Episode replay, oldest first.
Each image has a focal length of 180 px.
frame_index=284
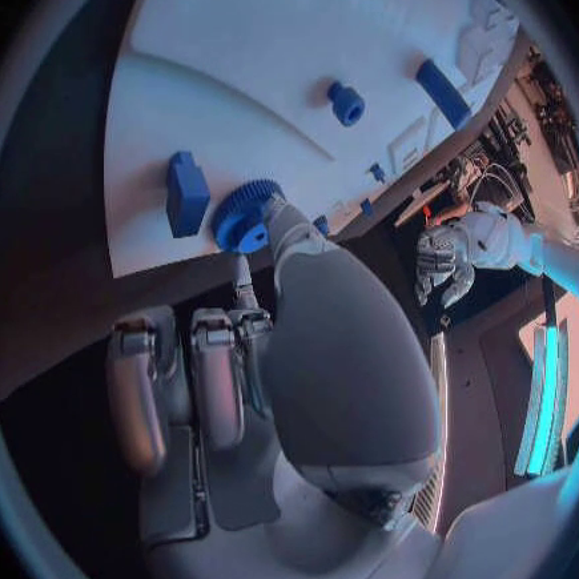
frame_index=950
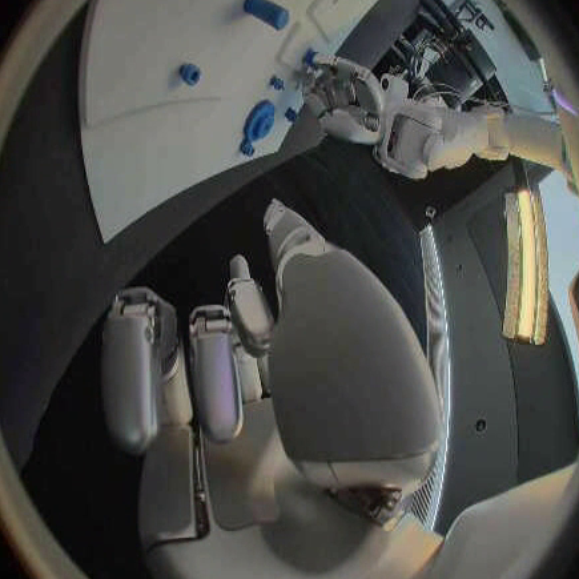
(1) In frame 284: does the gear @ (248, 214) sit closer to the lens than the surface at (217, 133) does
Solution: No.
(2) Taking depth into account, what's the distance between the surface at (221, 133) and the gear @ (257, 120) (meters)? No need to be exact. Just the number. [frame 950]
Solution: 0.06
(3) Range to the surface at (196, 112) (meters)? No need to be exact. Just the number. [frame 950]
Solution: 0.14
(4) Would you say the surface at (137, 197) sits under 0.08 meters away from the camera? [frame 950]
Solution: No.
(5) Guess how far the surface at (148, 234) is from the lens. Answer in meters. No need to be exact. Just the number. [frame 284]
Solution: 0.09
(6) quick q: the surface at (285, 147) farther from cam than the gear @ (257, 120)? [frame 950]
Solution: Yes.
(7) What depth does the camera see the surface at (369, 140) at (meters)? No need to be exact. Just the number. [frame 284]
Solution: 0.13
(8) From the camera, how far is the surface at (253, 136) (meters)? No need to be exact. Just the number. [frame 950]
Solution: 0.24
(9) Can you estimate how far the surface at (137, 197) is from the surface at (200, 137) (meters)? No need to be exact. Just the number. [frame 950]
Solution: 0.09
